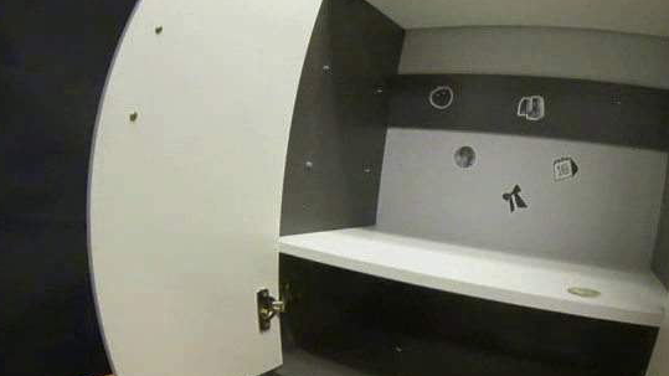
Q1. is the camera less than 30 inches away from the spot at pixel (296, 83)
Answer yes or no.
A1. Yes

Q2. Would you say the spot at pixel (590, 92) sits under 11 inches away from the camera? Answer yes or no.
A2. No

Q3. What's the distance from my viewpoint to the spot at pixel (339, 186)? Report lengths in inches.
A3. Depth: 24.8 inches.

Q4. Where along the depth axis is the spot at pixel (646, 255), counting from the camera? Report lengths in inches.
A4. Looks like 17.3 inches.

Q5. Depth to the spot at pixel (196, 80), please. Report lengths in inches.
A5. 16.0 inches.

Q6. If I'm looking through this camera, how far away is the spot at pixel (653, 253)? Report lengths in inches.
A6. Roughly 16.9 inches from the viewpoint.

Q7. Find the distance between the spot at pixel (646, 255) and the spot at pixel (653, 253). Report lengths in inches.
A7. It's about 0.5 inches.

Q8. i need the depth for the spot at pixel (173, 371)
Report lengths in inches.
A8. Somewhere near 16.0 inches.

